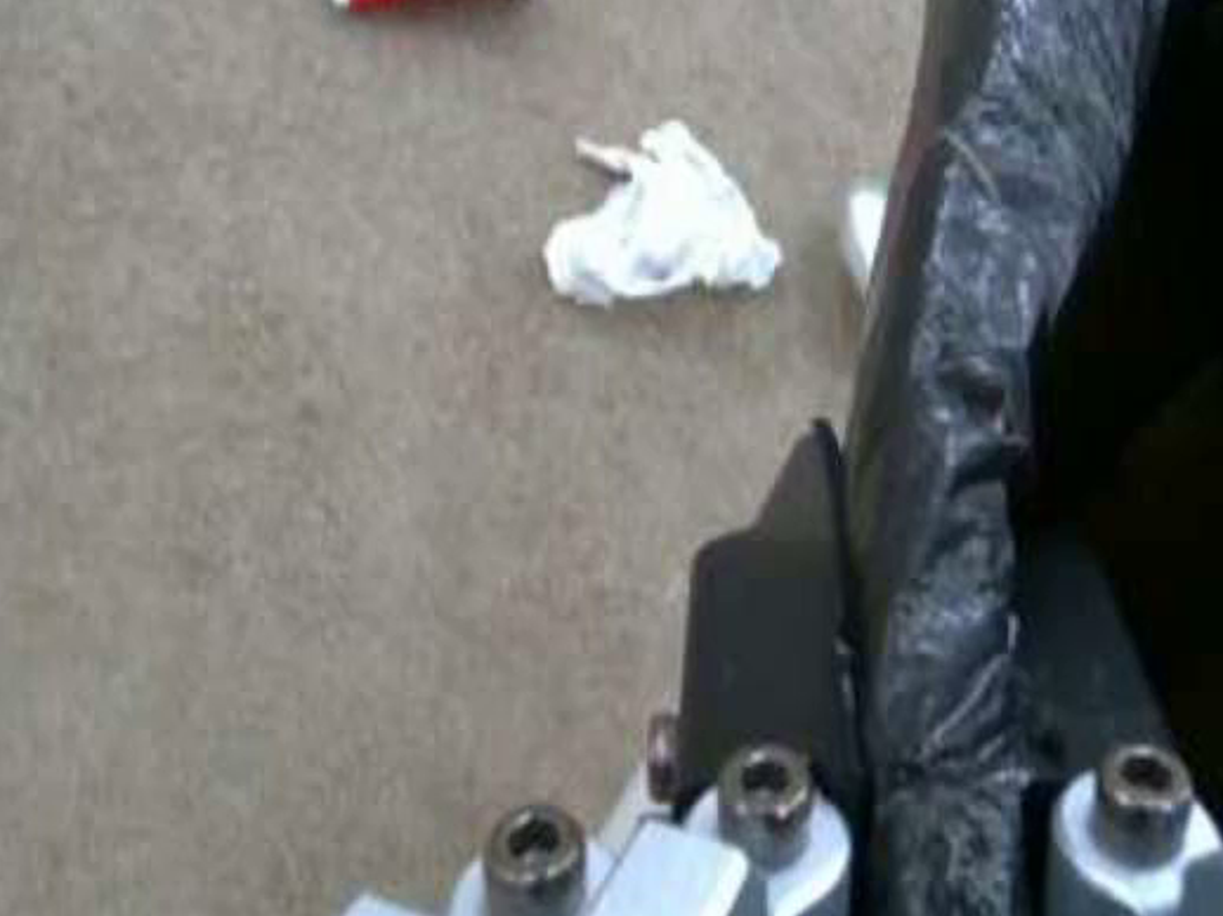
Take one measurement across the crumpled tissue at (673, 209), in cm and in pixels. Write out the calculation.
Physical span ≈ 9.5 cm
Edge pixels: (556, 222), (748, 201)
Apparent span = sqrt((748 - 556)^2 + (222 - 201)^2) = 193 px
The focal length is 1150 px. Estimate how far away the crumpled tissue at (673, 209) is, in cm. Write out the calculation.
Depth = focal length * physical span / apparent span = 1150 * 9.5 / 193 = 56.6 cm
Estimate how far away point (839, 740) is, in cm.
9.6
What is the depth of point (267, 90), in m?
0.52
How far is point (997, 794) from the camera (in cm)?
9.1
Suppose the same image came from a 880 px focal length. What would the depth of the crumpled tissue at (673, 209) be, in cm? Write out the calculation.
Depth = focal length * physical span / apparent span = 880 * 9.5 / 193 = 43.3 cm
